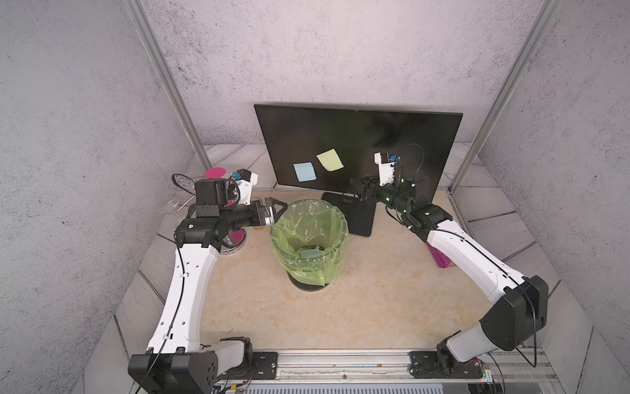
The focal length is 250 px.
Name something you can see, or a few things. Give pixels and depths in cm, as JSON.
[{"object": "pink chrome desk lamp", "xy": [237, 237], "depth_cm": 105.5}]
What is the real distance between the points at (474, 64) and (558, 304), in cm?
79.2
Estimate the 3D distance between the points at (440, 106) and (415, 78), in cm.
15.8
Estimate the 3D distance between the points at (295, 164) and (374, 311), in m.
0.60
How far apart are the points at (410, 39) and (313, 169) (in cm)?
52.2
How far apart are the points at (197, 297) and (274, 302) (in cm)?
49.1
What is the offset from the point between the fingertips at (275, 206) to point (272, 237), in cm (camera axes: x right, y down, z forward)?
-1.4, 9.2, 2.6
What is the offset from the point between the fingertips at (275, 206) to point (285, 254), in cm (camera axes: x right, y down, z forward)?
3.1, 13.5, -1.5
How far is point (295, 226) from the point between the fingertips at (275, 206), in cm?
14.7
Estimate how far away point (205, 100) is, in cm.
93.3
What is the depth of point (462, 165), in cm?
114.3
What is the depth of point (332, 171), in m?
0.89
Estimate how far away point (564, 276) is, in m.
0.70
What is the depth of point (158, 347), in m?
0.38
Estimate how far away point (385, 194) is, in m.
0.67
